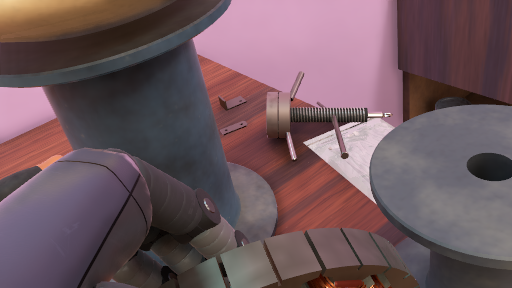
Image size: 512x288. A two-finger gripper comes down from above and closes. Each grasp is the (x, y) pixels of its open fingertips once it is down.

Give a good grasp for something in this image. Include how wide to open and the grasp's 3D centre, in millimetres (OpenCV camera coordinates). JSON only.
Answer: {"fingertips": [[256, 137], [305, 131]], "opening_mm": 44, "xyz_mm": [22, -9, 427]}

